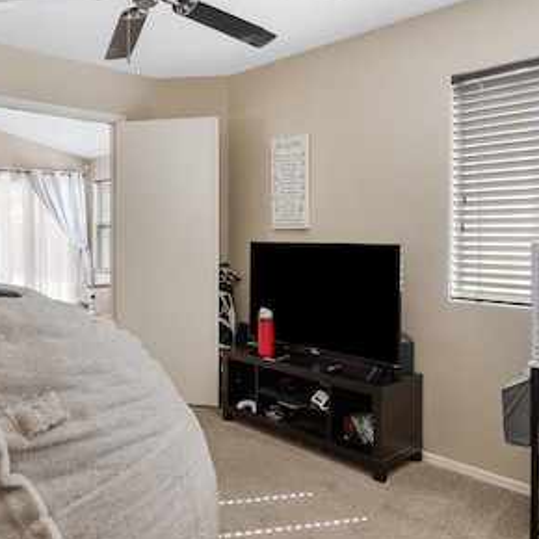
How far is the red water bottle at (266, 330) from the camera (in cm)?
336.3
